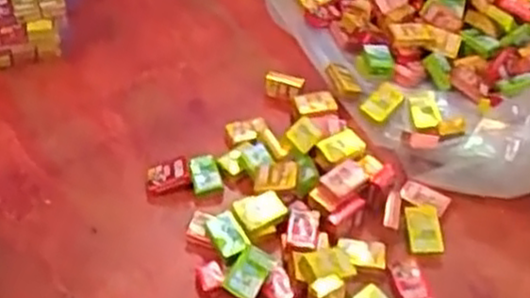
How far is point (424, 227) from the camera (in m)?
0.401
